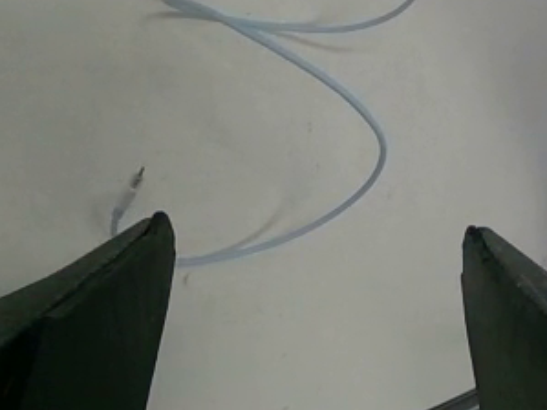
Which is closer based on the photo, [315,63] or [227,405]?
[227,405]

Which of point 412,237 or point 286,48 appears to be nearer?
point 286,48

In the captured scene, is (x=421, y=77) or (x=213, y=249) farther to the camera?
(x=421, y=77)

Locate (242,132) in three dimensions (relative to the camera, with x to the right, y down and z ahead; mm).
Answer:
(-15, -37, 361)

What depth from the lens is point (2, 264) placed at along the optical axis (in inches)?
11.43

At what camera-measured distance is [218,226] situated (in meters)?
0.353

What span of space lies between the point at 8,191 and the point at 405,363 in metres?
0.257

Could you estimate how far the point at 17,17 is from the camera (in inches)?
11.48

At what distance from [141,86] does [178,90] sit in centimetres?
1.9

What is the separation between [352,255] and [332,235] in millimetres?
20

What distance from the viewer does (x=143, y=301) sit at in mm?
134

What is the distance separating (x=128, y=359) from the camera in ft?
0.414

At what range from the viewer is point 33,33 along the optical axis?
296 mm

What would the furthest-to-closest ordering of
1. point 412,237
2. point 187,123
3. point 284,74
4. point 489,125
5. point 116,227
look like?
point 489,125
point 412,237
point 284,74
point 187,123
point 116,227

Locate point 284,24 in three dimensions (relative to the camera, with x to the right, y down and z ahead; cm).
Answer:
(0.6, -9.6, 37.8)

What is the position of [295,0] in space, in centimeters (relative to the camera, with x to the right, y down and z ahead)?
(1.2, -11.1, 38.2)

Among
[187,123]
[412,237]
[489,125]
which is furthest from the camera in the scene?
[489,125]

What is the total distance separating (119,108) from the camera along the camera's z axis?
0.320m

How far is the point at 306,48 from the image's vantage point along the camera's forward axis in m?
0.387

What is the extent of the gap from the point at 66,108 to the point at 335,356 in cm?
19.8

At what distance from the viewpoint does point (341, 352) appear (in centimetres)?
40.5

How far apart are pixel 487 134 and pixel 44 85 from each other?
0.314 metres

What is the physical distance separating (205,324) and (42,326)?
0.259 metres
